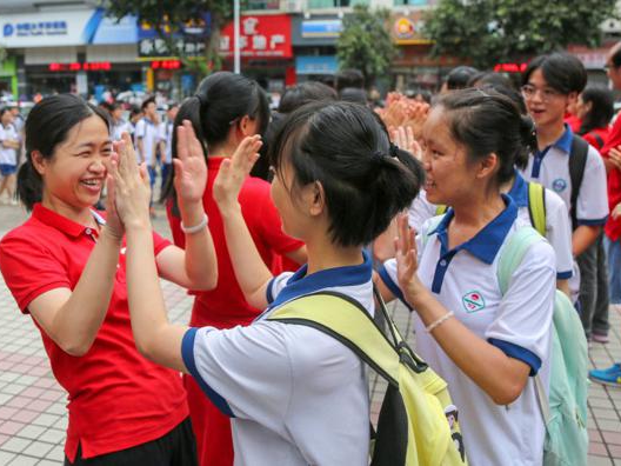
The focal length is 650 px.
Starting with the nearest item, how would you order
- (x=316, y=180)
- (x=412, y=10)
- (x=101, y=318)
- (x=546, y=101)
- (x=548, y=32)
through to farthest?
(x=316, y=180)
(x=101, y=318)
(x=546, y=101)
(x=548, y=32)
(x=412, y=10)

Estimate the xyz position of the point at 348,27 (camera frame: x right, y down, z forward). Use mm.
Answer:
(1441, -7730, 24405)

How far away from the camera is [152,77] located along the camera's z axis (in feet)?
101

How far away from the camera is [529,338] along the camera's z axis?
144 cm

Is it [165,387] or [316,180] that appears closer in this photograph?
[316,180]

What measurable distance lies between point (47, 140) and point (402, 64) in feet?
90.8

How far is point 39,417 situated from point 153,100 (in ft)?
25.3

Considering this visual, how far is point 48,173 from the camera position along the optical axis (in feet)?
5.68

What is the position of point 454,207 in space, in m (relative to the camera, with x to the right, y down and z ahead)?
(0.38, -0.07, 1.70)

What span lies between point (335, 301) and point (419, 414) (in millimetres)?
265

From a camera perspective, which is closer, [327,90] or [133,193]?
[133,193]

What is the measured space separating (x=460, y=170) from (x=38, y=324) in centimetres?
110

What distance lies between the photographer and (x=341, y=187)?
121cm

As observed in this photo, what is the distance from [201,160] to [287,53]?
1094 inches

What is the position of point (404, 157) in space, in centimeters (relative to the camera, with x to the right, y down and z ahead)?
(19, -16, 133)

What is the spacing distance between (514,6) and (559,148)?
19.8m

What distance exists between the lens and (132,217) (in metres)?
1.36

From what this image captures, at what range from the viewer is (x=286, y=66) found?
1155 inches

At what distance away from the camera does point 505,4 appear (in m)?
20.9

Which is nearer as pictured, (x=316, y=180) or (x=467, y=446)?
(x=316, y=180)

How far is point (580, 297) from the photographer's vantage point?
4.08m

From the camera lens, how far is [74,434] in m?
1.66

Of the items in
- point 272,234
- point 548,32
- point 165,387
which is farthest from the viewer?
point 548,32
